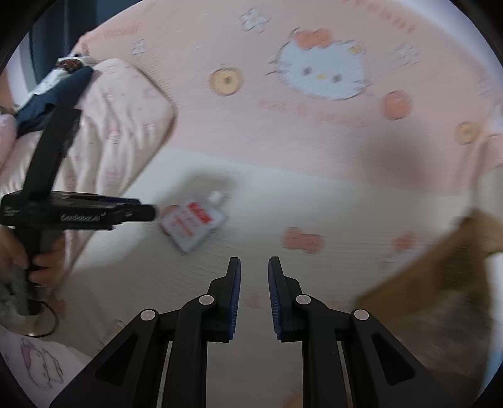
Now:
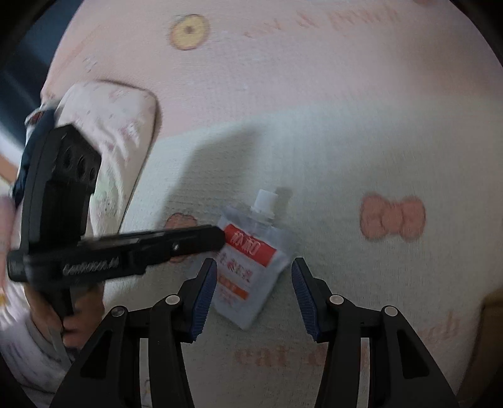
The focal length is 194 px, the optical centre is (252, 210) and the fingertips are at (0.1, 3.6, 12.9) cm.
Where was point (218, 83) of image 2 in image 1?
[226, 128]
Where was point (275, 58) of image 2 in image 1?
[273, 128]
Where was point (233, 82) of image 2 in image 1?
[237, 133]
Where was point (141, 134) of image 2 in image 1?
[156, 136]
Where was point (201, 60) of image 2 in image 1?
[224, 107]
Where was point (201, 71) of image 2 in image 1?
[220, 114]
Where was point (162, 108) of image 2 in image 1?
[178, 123]
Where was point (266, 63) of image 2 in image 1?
[266, 129]
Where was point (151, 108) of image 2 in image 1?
[169, 118]
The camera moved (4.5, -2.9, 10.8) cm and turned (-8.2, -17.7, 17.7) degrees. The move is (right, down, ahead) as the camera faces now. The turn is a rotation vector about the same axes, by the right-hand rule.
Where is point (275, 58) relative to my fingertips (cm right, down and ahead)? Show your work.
Same point in image 1: (273, 128)
Lens distortion: too large to triangulate
Depth ≈ 17.9 cm
Right of the camera ≈ 2.8 cm
Down from the camera ≈ -18.4 cm
Offset = (right, down, depth) - fingertips = (2.8, -18.4, 17.9) - (0.1, 3.6, 12.9) = (2.7, -22.0, 5.0) cm
Would closing now pinch that exact spot? no
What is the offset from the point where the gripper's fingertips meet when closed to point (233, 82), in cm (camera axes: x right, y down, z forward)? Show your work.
Same point in image 1: (237, 133)
Lens distortion: significant, but it mostly cancels in the depth
Without the rotation = (237, 133) rotated by (8.2, 17.7, -17.7) degrees = (269, 98)
Parallax in x = 269 - 233 = 36 px
Pixels from centre = 269 - 252 = 17 px
Depth = (focal length * move right - pixels from centre * move ahead) / parallax = (194 * 4.5 - 17 * 10.8) / 36 = (873 - 183.6) / 36 = 689.4 / 36 = 19.1 cm
Right of the camera ≈ -2.2 cm
Down from the camera ≈ -15.1 cm
Offset = (right, down, depth) - fingertips = (-2.2, -15.1, 19.1) - (0.1, 3.6, 12.9) = (-2.3, -18.7, 6.2) cm
Would closing now pinch that exact spot? no
